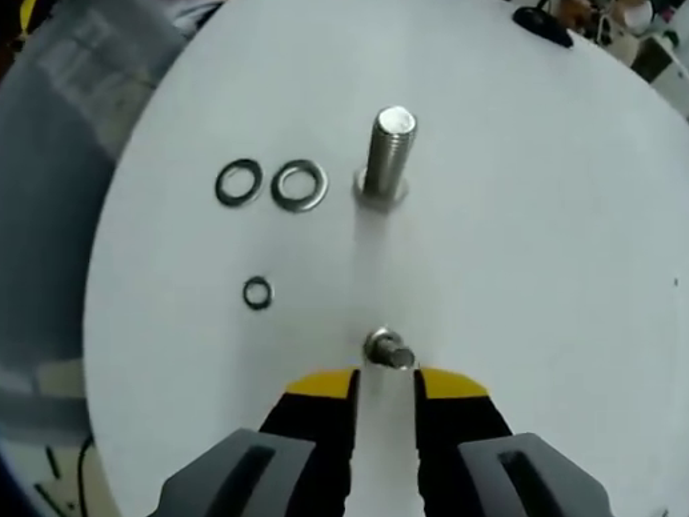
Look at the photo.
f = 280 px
depth to the surface at (245,399): 0.14 m
depth to the surface at (403,277): 0.16 m
depth to the surface at (271,173): 0.17 m
depth to the surface at (292,180): 0.17 m
depth to the surface at (493,171): 0.17 m
